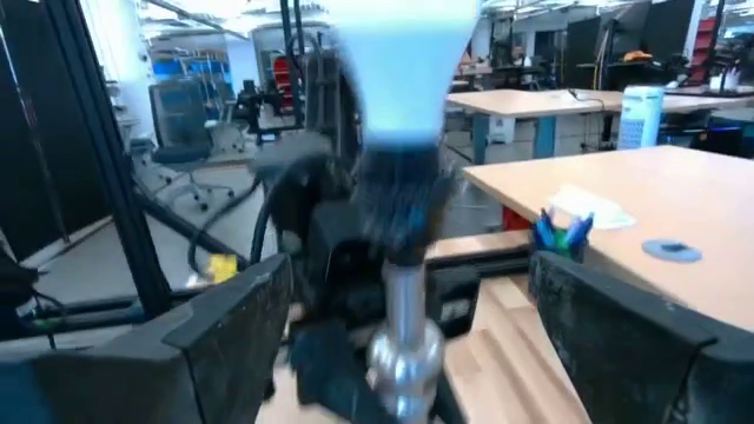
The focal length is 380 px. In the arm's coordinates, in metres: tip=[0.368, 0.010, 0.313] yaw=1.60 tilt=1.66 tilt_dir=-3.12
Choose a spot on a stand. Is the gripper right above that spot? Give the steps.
Stand: pixel (402, 342)
Going straight down, the gripper lands: below the image
Error right in the image ~ -0.004 m
Error up in the image ~ 0.051 m
Image right, in the arm's axes = (cos(yaw), sin(yaw)) = (cos(1.60), sin(1.60)) = (-0.029, 1.000)
Image up, in the arm's axes = (-sin(yaw), cos(yaw)) = (-1.000, -0.029)
Move = error right * image right + error up * image up = -0.004 * (-0.029, 1.000) + 0.051 * (-1.000, -0.029) = (-0.051, -0.005) m
New position = tip + move = (0.368, 0.010) + (-0.051, -0.005) = (0.317, 0.005) m
Length of the move = sqrt((-0.051)**2 + (-0.005)**2) = 0.051 m
Lined up (within 0.02 m)? 0.051 >= 0.02, so no
